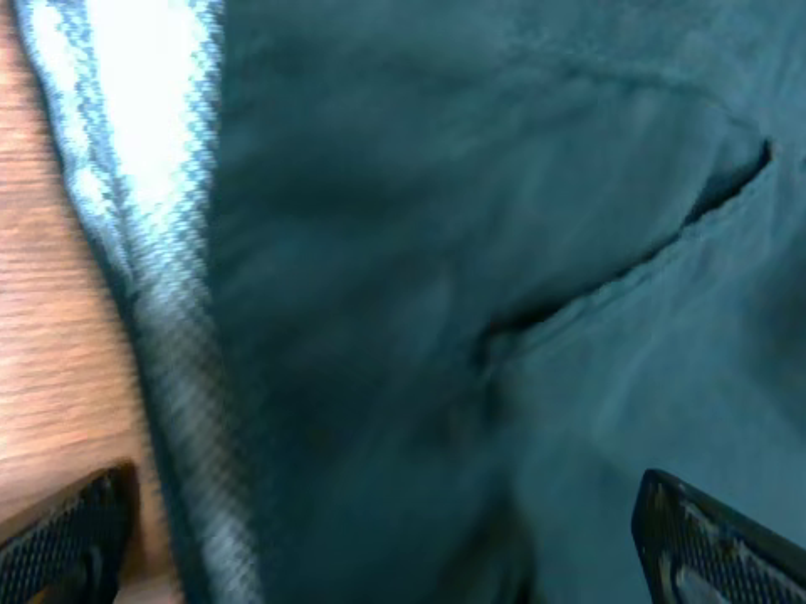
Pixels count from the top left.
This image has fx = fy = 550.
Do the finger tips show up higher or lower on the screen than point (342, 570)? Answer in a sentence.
In the camera image, the finger tips appear higher than point (342, 570).
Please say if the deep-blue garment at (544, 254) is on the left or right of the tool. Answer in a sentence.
Relative to the gripper, the deep-blue garment at (544, 254) is on the right.
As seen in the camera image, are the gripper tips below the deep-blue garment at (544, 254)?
Yes.
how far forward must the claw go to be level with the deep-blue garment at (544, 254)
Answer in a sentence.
The forward offset of the deep-blue garment at (544, 254) from the gripper's fingertips along the tool axis is 77 millimeters.
